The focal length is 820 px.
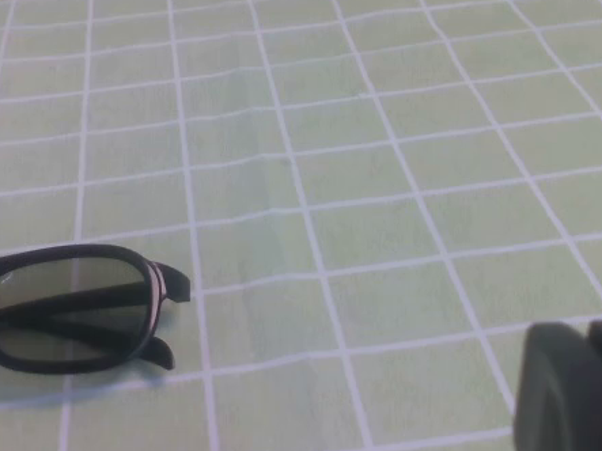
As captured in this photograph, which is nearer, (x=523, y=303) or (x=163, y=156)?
(x=523, y=303)

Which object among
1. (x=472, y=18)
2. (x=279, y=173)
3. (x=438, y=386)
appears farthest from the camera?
(x=472, y=18)

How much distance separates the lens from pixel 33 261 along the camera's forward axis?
0.979 feet

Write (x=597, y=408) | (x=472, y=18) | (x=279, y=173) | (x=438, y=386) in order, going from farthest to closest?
(x=472, y=18), (x=279, y=173), (x=438, y=386), (x=597, y=408)

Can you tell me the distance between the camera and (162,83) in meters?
0.435

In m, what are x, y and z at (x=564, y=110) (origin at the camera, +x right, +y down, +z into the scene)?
(0.124, -0.054, 0.395)

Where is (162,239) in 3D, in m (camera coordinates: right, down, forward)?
(-0.058, 0.006, 0.340)

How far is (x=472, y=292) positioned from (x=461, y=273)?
1.0cm

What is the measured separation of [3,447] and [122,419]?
0.039 metres

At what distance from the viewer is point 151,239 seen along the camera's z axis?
341 mm

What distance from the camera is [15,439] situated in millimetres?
269

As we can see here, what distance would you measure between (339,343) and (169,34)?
0.253 metres

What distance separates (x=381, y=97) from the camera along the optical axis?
1.357 feet

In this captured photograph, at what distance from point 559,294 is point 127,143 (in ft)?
0.684

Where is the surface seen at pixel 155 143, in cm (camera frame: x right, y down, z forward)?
(-7.0, -3.9, 39.3)

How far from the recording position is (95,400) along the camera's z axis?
0.919ft

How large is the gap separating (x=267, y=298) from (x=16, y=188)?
138mm

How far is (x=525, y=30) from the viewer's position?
453 millimetres

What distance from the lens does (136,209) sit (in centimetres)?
35.6

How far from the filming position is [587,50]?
435 millimetres

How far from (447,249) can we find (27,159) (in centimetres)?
20.1

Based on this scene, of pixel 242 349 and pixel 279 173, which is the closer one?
pixel 242 349
